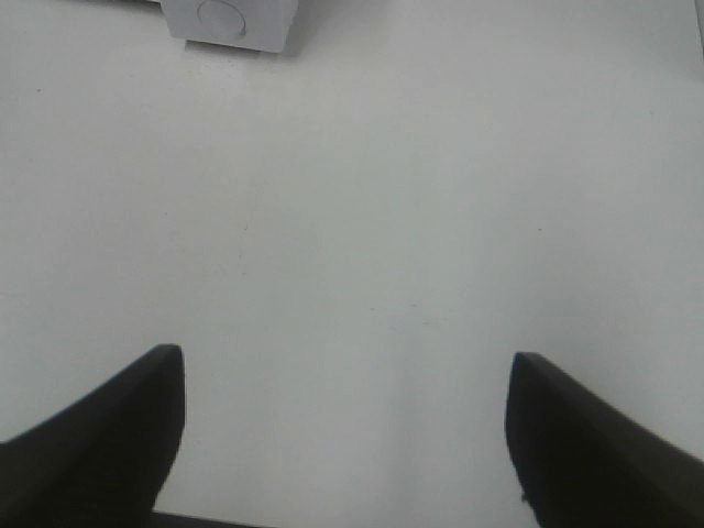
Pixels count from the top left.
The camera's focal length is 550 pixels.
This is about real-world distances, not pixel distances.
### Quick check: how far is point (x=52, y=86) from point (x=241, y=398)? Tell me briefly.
Around 0.285 m.

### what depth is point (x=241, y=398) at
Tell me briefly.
Its depth is about 0.350 m.

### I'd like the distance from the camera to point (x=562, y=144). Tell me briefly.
Roughly 0.437 m from the viewpoint.

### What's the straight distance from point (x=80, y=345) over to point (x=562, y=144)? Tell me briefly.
Just about 0.379 m.

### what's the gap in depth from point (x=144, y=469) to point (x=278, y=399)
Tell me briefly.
Estimated 0.254 m.

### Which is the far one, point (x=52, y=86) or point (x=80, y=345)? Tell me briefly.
Point (x=52, y=86) is the more distant one.

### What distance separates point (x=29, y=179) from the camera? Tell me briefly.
Somewhere near 0.400 m.

